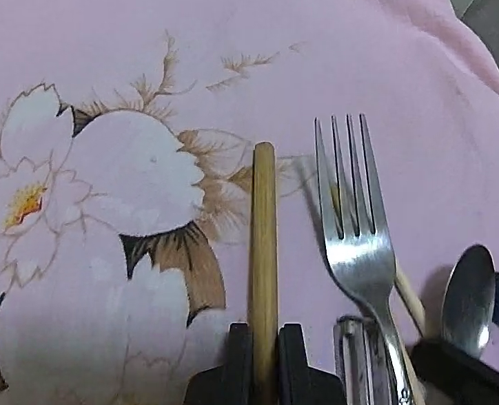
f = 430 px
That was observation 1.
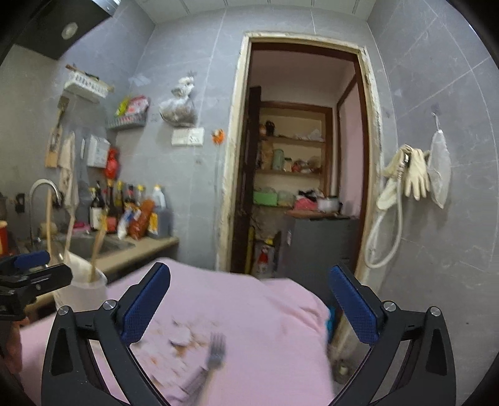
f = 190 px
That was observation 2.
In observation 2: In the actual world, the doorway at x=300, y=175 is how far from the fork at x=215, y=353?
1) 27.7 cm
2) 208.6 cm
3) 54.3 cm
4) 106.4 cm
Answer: 2
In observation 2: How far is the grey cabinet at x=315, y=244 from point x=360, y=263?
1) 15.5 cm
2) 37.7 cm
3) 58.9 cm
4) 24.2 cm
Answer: 2
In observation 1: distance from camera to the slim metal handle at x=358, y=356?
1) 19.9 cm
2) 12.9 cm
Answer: 2
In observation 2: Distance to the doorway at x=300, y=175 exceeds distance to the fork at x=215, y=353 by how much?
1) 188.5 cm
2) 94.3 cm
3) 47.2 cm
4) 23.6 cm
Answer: 1
